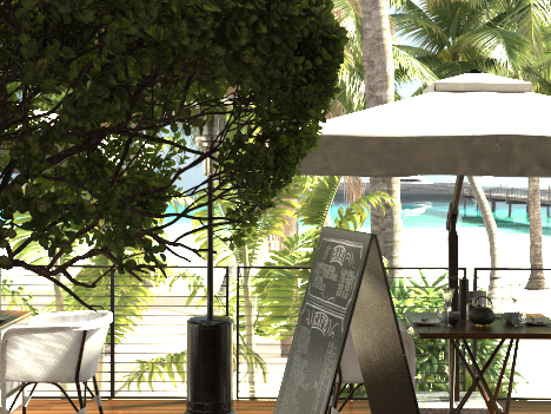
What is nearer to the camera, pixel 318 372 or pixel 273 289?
pixel 318 372

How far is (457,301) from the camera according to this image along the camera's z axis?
7.34m

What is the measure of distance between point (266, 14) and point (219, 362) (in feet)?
15.9

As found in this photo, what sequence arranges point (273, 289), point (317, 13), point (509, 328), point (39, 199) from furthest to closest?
point (273, 289) > point (509, 328) > point (317, 13) > point (39, 199)

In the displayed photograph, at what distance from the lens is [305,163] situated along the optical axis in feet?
17.6

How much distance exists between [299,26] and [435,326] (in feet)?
14.9

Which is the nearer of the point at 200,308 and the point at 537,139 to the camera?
the point at 537,139

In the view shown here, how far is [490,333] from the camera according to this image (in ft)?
19.7

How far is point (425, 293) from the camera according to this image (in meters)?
12.5

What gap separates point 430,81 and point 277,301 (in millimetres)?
17153

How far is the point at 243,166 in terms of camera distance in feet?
7.04

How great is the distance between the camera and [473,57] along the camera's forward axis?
37013 millimetres

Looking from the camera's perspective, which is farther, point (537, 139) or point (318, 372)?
point (537, 139)

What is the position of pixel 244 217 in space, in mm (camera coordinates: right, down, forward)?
(-68, 24, 2323)

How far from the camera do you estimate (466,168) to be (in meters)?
5.35

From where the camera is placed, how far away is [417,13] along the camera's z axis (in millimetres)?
34562

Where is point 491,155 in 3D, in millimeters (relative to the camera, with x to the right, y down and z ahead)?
(1115, -267, 5335)

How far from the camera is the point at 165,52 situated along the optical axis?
5.85 feet

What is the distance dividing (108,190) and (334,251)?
3271 millimetres

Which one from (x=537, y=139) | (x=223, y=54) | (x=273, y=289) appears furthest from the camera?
(x=273, y=289)

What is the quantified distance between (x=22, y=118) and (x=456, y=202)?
5060 mm

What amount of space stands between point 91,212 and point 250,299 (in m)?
12.1

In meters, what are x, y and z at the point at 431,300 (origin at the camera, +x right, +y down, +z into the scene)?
(1.83, 1.09, 12.13)
